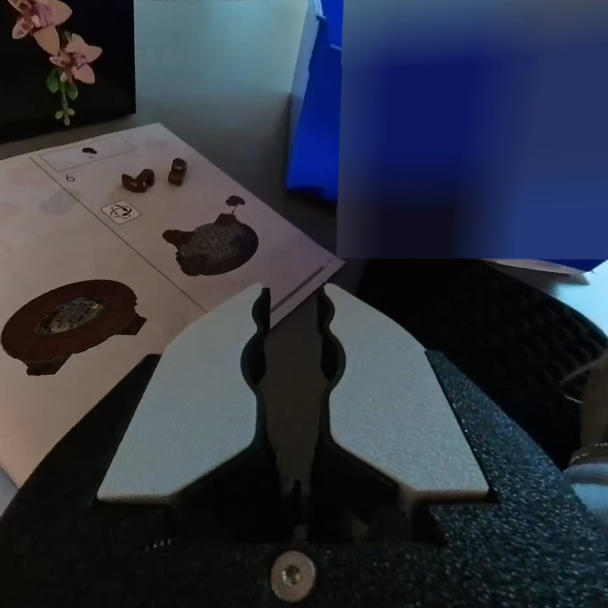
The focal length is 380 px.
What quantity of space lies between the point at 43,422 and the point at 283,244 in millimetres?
157

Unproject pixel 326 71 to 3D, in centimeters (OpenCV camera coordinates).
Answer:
(1.1, -12.2, 20.3)

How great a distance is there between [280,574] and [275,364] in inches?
5.36

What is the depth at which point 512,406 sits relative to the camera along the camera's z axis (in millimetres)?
194

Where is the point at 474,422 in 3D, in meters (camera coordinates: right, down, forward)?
(0.034, 0.024, 0.076)

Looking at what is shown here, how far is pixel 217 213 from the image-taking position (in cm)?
24.0

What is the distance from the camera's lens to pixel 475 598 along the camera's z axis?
4.7 cm

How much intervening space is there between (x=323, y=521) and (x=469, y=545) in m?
0.106

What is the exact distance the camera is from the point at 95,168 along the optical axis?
229 millimetres

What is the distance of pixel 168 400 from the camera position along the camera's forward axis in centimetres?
8.0

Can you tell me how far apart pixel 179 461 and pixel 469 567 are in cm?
4.9

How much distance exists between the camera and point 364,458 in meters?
0.068

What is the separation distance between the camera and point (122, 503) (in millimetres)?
61

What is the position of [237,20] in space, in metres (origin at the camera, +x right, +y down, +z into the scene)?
(-0.082, -0.340, 0.462)

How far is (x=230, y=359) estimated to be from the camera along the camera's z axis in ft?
0.302

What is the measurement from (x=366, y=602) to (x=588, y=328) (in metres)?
0.280

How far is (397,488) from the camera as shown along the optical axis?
6.4 cm
